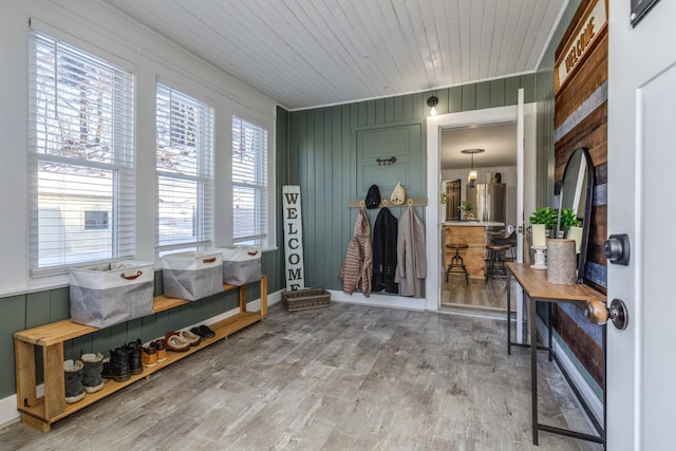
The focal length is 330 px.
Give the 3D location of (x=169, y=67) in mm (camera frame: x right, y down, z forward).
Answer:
(-1442, -1356, 2812)

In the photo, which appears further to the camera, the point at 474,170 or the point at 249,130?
the point at 474,170

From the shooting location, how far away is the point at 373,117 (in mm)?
4219

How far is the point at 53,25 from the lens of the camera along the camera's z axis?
2031 millimetres

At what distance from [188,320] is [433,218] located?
9.34 feet

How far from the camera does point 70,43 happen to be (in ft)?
6.94

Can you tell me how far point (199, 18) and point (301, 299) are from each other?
2.94 meters

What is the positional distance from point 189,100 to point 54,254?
1705 millimetres

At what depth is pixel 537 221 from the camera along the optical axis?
2.22 metres

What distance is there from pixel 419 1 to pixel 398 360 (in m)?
2.65

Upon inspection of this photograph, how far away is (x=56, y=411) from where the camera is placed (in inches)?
70.2

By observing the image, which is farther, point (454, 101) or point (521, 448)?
point (454, 101)

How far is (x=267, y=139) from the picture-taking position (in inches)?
164

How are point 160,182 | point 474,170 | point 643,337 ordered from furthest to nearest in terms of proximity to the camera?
1. point 474,170
2. point 160,182
3. point 643,337

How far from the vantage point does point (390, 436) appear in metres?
1.71

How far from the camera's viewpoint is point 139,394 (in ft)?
6.91

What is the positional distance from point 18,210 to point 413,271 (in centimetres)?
345

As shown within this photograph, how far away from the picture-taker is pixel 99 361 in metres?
2.05

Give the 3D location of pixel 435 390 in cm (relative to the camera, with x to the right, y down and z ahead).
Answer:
(64, 108, 216)

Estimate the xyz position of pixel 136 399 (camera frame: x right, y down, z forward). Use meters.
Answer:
(-1.25, 1.09, 2.05)

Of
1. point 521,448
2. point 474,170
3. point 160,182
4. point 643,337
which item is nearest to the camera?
point 643,337

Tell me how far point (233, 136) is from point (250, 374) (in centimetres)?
247

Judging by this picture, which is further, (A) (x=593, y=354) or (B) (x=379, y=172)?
(B) (x=379, y=172)
